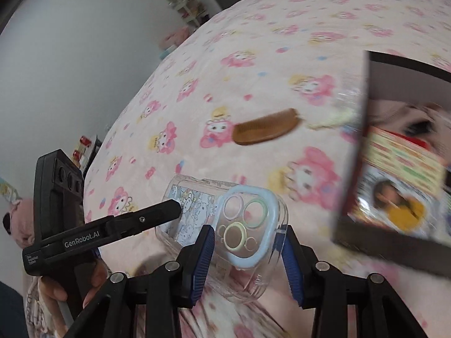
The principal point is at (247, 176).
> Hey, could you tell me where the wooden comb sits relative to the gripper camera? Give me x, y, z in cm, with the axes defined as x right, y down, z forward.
[4.3, -8.9, 30.8]
